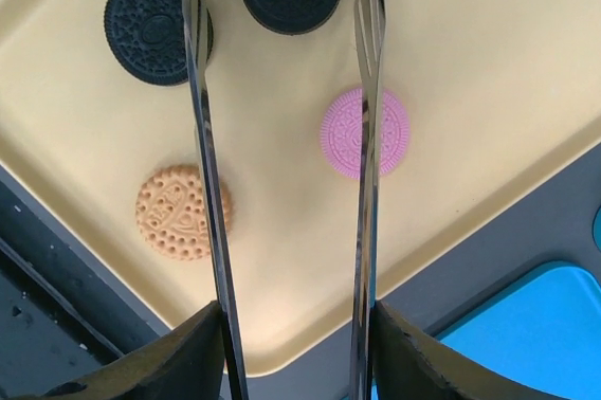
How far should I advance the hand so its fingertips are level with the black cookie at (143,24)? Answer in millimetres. about 111 millimetres
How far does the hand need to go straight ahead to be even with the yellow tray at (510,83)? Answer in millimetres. about 117 millimetres
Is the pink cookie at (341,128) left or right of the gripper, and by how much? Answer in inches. right 0.8 inches
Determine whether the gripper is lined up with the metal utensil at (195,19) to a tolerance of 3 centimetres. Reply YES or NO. NO
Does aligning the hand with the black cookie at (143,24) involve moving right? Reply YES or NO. NO
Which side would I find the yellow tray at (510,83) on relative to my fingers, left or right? right
